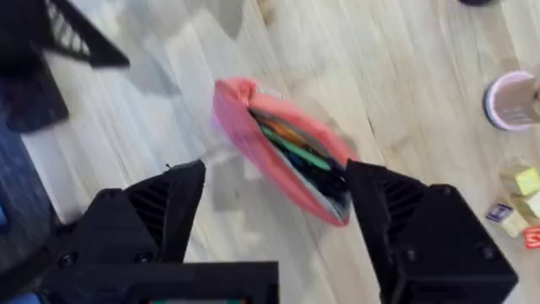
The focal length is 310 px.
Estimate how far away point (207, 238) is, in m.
0.44
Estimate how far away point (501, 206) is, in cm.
43.9
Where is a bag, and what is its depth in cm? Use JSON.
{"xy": [252, 138], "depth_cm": 35.3}
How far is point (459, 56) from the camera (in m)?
0.43
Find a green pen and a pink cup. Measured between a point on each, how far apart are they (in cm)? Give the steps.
Green pen: at (297, 151), depth ≈ 38.2 cm
Pink cup: at (510, 100), depth ≈ 40.0 cm
Offset in the image plane ≈ 28.7 cm
Depth offset = 40.0 − 38.2 = 1.8 cm
Straight-line distance = √(offset in the image plane² + depth offset²) = √(28.7² + 1.8²) = 28.8 cm
